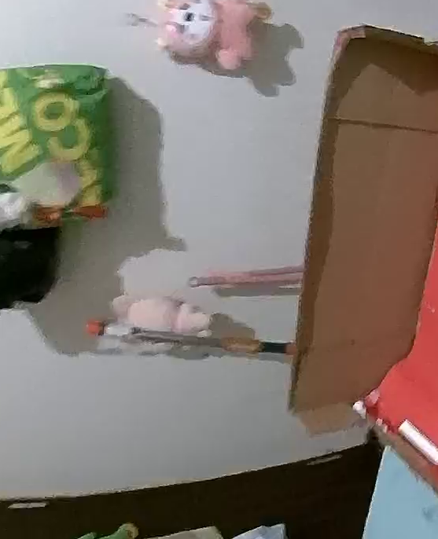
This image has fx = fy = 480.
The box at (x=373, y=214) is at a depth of 40 cm.
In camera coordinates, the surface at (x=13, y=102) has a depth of 87 cm.
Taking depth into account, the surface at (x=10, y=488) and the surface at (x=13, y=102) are 121 cm apart.
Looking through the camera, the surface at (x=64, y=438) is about 139 cm away.
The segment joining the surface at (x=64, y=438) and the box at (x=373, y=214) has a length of 131 cm.
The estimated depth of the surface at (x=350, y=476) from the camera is 160 cm.
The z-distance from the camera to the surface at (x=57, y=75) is 91 cm.
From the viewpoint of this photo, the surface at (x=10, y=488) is 140 cm away.
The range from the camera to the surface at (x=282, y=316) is 143 cm.
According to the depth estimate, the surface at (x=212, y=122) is 115 cm from the camera.
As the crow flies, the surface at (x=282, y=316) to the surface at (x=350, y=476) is 70 cm.
